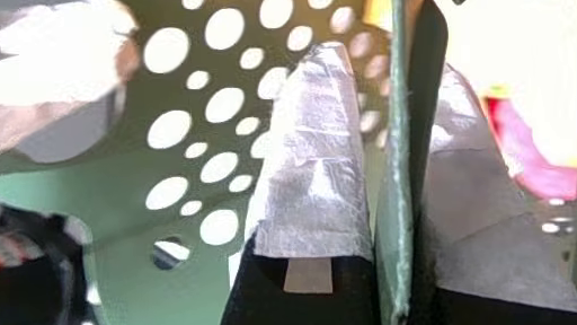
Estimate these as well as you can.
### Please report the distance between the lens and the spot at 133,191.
The spot at 133,191 sits about 288 mm away.

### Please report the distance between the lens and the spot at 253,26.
The spot at 253,26 sits about 281 mm away.

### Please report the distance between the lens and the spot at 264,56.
The spot at 264,56 sits about 287 mm away.

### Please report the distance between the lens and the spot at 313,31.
The spot at 313,31 sits about 298 mm away.

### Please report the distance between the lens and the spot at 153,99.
The spot at 153,99 sits about 275 mm away.

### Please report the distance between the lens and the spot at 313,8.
The spot at 313,8 sits about 295 mm away.

